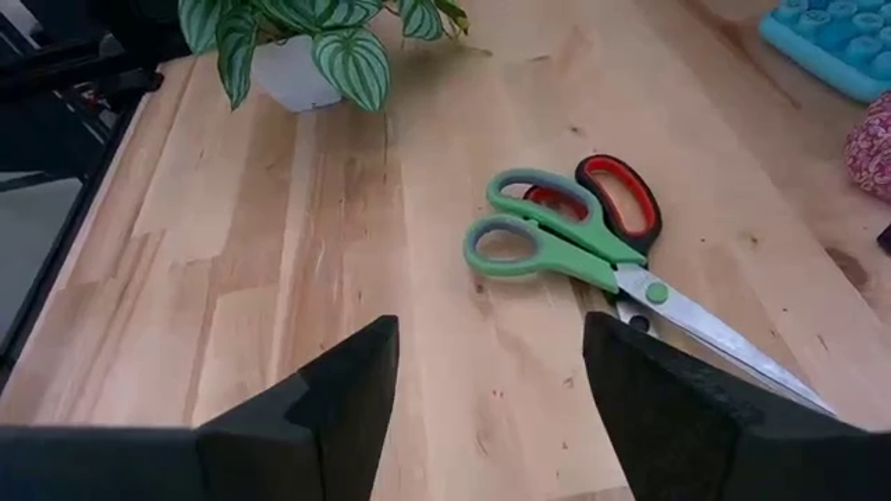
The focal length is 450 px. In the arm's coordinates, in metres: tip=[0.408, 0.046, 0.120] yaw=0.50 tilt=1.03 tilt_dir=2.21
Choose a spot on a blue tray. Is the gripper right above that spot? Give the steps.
Blue tray: at (830, 34)
Where the gripper would land: (529, 457)
Gap right in the picture ≈ 0.223 m
Gap up in the picture ≈ 0.244 m
Picture right, in the arm's axes = (cos(yaw), sin(yaw)) = (cos(0.50), sin(0.50)) = (0.878, 0.479)
Picture up, in the arm's axes = (-sin(yaw), cos(yaw)) = (-0.479, 0.878)
Move = gap right * picture right + gap up * picture up = 0.223 * (0.878, 0.479) + 0.244 * (-0.479, 0.878) = (0.079, 0.321) m
Goal = tip + move = (0.408, 0.046) + (0.079, 0.321) = (0.487, 0.367) m
Length of the move = sqrt(0.079^2 + 0.321^2) = 0.331 m
Lined up (within 0.02 m)? 0.331 >= 0.02, so no
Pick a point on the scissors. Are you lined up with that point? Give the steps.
Scissors: at (582, 251)
Where the gripper would land: (529, 457)
Gap right in the picture ≈ 0.040 m
Gap up in the picture ≈ 0.099 m
Picture right, in the arm's axes = (cos(yaw), sin(yaw)) = (cos(0.50), sin(0.50)) = (0.878, 0.479)
Picture up, in the arm's axes = (-sin(yaw), cos(yaw)) = (-0.479, 0.878)
Move = gap right * picture right + gap up * picture up = 0.040 * (0.878, 0.479) + 0.099 * (-0.479, 0.878) = (-0.012, 0.106) m
Goal = tip + move = (0.408, 0.046) + (-0.012, 0.106) = (0.396, 0.152) m
Length of the move = sqrt((-0.012)^2 + 0.106^2) = 0.107 m
Lined up (within 0.02 m)? 0.107 >= 0.02, so no
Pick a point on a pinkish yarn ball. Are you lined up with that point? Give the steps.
Pinkish yarn ball: at (868, 148)
Where the gripper would land: (529, 457)
Gap right in the picture ≈ 0.193 m
Gap up in the picture ≈ 0.137 m
Picture right, in the arm's axes = (cos(yaw), sin(yaw)) = (cos(0.50), sin(0.50)) = (0.878, 0.479)
Picture up, in the arm's axes = (-sin(yaw), cos(yaw)) = (-0.479, 0.878)
Move = gap right * picture right + gap up * picture up = 0.193 * (0.878, 0.479) + 0.137 * (-0.479, 0.878) = (0.104, 0.213) m
Goal = tip + move = (0.408, 0.046) + (0.104, 0.213) = (0.512, 0.259) m
Length of the move = sqrt(0.104^2 + 0.213^2) = 0.237 m
Lined up (within 0.02 m)? 0.237 >= 0.02, so no
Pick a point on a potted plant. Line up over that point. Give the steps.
Potted plant: at (311, 42)
Where the gripper would land: (529, 457)
Gap right in the picture ≈ -0.123 m
Gap up in the picture ≈ 0.268 m
Picture right, in the arm's axes = (cos(yaw), sin(yaw)) = (cos(0.50), sin(0.50)) = (0.878, 0.479)
Picture up, in the arm's axes = (-sin(yaw), cos(yaw)) = (-0.479, 0.878)
Move = gap right * picture right + gap up * picture up = -0.123 * (0.878, 0.479) + 0.268 * (-0.479, 0.878) = (-0.236, 0.176) m
Goal = tip + move = (0.408, 0.046) + (-0.236, 0.176) = (0.172, 0.222) m
Length of the move = sqrt((-0.236)^2 + 0.176^2) = 0.294 m
Lined up already (within 0.02 m)? 0.294 >= 0.02, so no
